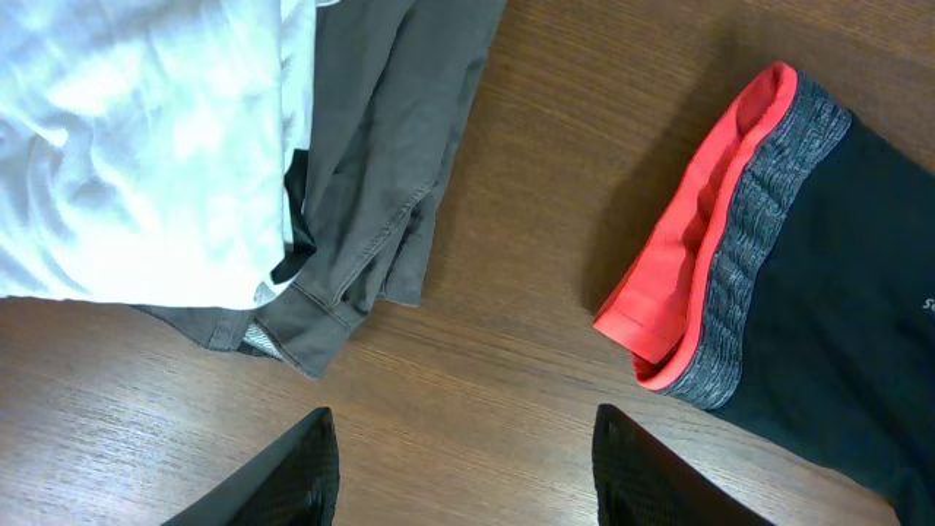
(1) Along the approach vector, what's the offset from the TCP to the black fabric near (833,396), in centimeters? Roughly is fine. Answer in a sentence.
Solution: Along the gripper's pointing direction, the black fabric near (833,396) lies ahead of the fingertips by 15 centimeters.
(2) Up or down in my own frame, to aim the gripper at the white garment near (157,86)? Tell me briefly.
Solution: It's up.
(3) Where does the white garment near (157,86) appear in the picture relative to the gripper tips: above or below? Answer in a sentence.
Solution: In the picture, the white garment near (157,86) is above the gripper tips.
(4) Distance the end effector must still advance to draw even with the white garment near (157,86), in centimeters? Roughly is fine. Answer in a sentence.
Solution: In the gripper's forward direction, the gap from the tips to the white garment near (157,86) measures 15 centimeters.
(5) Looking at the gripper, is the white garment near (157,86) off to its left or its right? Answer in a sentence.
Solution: To center on the white garment near (157,86), the arm must translate left.
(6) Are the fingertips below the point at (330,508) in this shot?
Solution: No.
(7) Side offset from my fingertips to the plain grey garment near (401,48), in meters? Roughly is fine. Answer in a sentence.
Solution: The left/right gap between the gripper fingers and the plain grey garment near (401,48) measures 0.04 meters left.
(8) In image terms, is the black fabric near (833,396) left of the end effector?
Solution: no
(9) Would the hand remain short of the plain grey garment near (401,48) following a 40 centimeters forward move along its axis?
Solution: no
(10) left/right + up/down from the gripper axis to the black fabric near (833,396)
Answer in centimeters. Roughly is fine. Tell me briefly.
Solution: The gripper should go 22 centimeters right and 12 centimeters down.
